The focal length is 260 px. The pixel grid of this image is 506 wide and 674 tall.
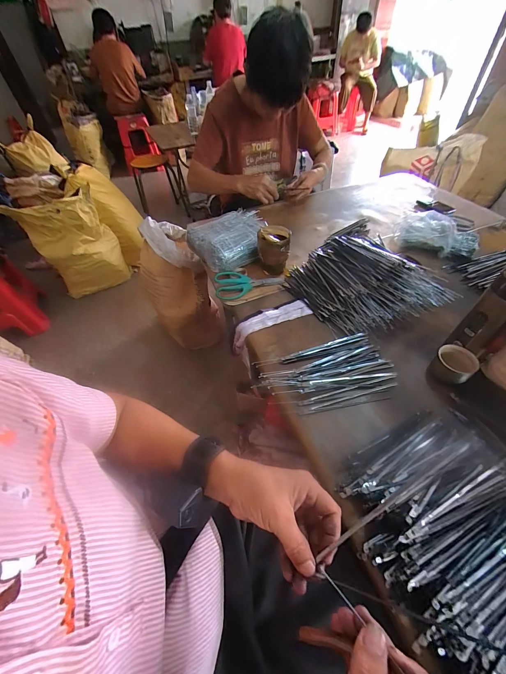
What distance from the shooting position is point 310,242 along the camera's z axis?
0.87 m

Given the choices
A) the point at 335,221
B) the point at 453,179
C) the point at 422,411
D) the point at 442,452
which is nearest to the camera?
the point at 442,452

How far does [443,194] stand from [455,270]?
0.49m

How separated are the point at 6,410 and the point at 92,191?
1.72m

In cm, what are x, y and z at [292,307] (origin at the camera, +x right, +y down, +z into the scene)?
(9.7, -7.2, 64.4)

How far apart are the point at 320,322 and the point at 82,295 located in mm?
1730

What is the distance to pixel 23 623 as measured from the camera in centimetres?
14.6

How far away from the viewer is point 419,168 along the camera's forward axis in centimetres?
138.6

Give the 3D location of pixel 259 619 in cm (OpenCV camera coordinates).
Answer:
(0.8, 35.5, 33.1)

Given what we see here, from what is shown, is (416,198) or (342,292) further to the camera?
(416,198)

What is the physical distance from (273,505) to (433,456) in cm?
28.6

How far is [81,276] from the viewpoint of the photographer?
159.2 cm

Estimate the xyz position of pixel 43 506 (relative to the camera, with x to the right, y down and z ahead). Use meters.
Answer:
(-0.146, 0.118, 0.184)

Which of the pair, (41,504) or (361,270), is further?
(361,270)

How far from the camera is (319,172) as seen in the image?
102.4 centimetres

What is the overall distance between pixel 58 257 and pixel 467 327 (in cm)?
183.6

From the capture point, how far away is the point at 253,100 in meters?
0.84

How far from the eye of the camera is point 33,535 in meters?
0.17

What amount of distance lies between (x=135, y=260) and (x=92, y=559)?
1.92 meters

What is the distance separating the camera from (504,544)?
0.30 m

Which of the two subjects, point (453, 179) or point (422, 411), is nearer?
point (422, 411)

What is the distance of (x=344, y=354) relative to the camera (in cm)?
53.7

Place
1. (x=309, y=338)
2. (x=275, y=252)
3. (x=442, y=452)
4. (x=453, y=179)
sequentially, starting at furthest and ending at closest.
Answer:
(x=453, y=179) > (x=275, y=252) > (x=309, y=338) > (x=442, y=452)
